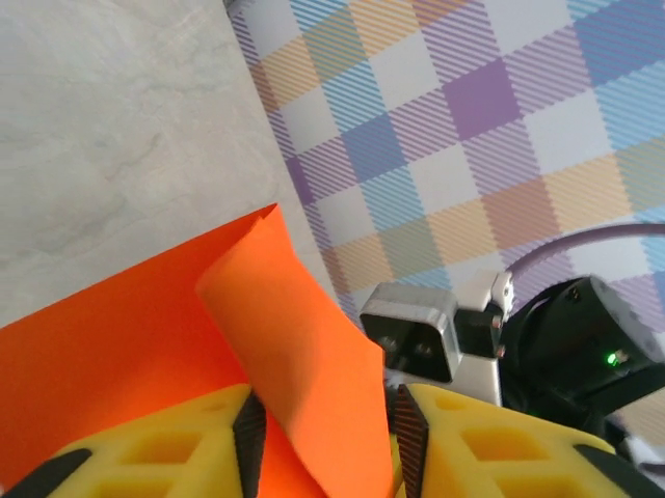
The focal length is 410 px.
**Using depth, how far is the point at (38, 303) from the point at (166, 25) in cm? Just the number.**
37.9

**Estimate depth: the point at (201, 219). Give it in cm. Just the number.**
45.3

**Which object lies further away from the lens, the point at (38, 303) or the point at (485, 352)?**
point at (38, 303)

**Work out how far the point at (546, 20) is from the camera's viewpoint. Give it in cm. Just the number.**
53.7

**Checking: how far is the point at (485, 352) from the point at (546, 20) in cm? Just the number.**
54.4

